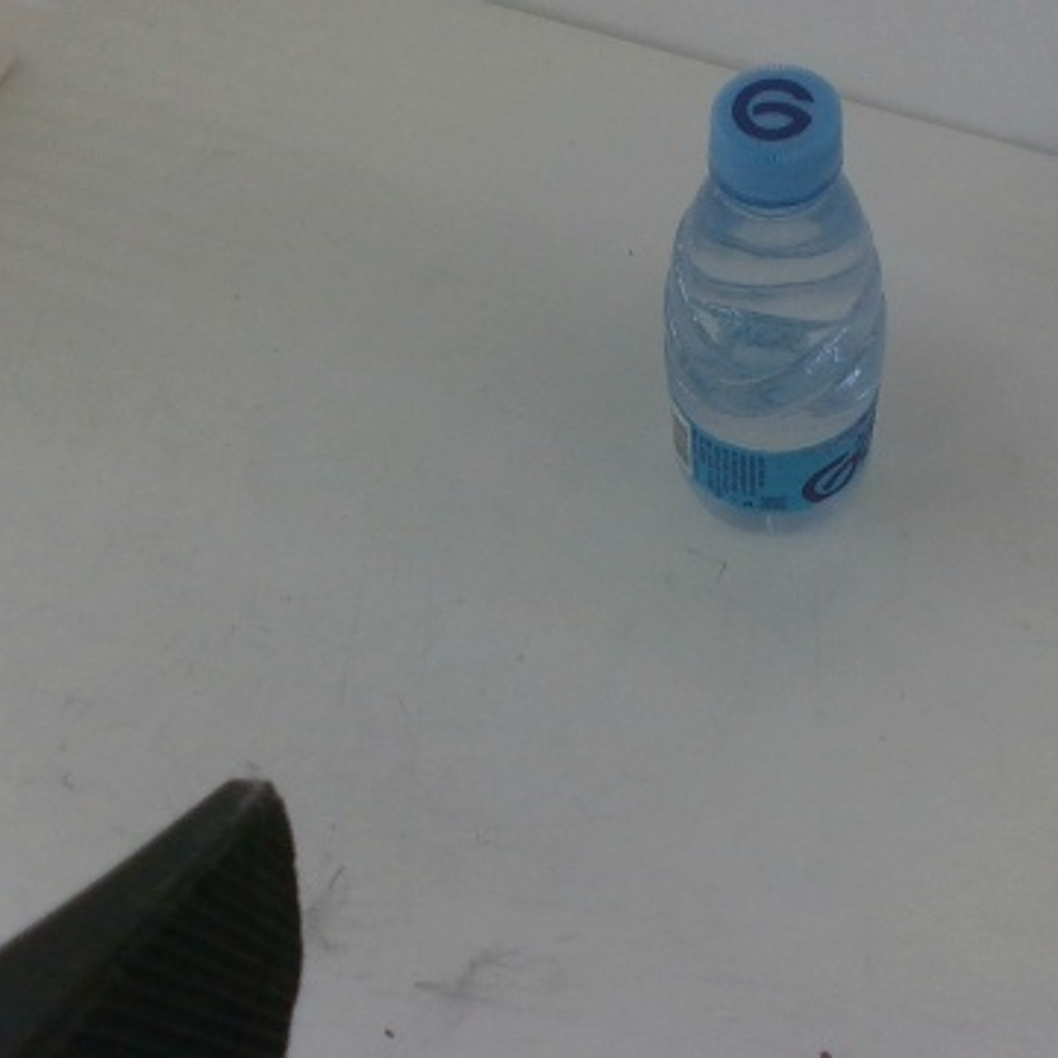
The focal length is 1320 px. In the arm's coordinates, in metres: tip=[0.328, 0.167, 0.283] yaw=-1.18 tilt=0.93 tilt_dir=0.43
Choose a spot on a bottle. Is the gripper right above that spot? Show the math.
Bottle: at (774, 283)
Spot straight below the gripper: below the picture
Offset right in the picture ≈ 0.025 m
Offset up in the picture ≈ 0.208 m
Picture right, in the arm's axes = (cos(yaw), sin(yaw)) = (cos(-1.18), sin(-1.18)) = (0.381, -0.925)
Picture up, in the arm's axes = (-sin(yaw), cos(yaw)) = (0.925, 0.381)
Move = offset right × picture right + offset up × picture up = 0.025 × (0.381, -0.925) + 0.208 × (0.925, 0.381) = (0.202, 0.056) m
Goal = tip + move = (0.328, 0.167) + (0.202, 0.056) = (0.530, 0.223) m
Length of the move = √(0.202² + 0.056²) = 0.210 m
Lined up (within 0.02 m)? 0.210 ≥ 0.02, so no
